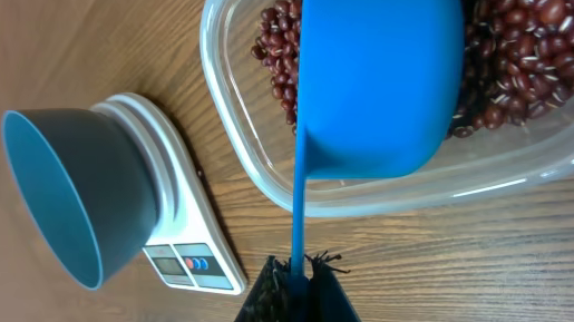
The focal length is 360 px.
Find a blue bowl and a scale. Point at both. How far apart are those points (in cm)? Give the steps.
Blue bowl: at (77, 163), depth ≈ 26.1 cm
Scale: at (188, 251), depth ≈ 36.4 cm
Difference across the image ≈ 10.4 cm
Depth difference = 36.4 - 26.1 = 10.3 cm
Straight-line distance = √(difference across the image² + depth difference²) = √(10.4² + 10.3²) = 14.6 cm
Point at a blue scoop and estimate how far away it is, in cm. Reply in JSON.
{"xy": [381, 12], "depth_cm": 10.0}
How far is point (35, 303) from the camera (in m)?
0.93
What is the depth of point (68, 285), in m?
0.81
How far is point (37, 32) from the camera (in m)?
0.47
